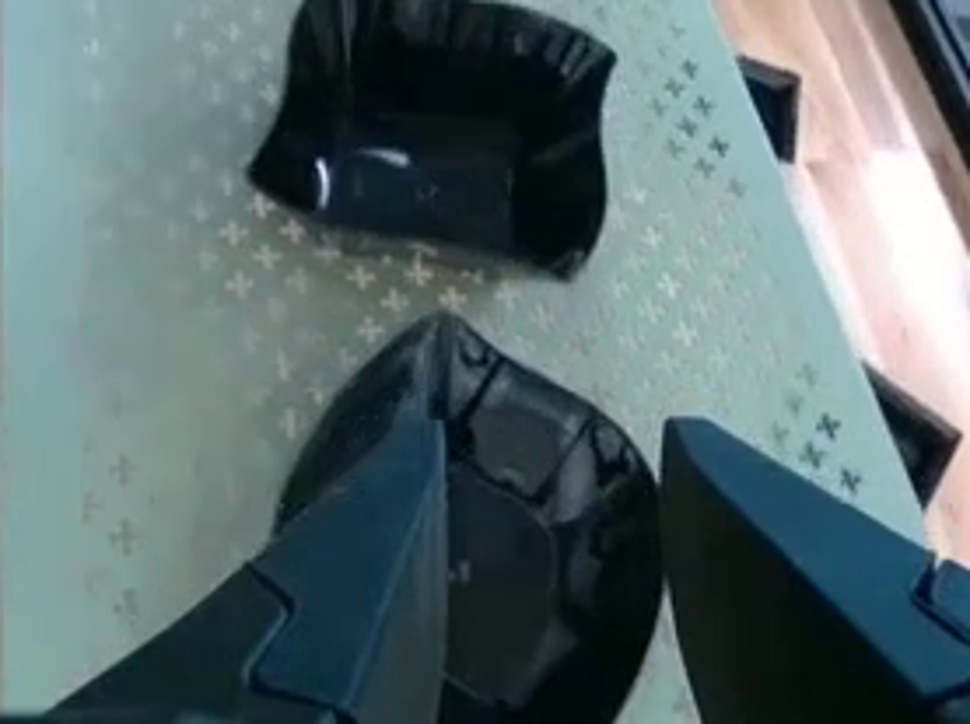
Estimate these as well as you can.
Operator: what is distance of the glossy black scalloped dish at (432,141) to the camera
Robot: About 33.0 cm from the camera.
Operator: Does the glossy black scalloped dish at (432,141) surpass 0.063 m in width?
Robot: yes
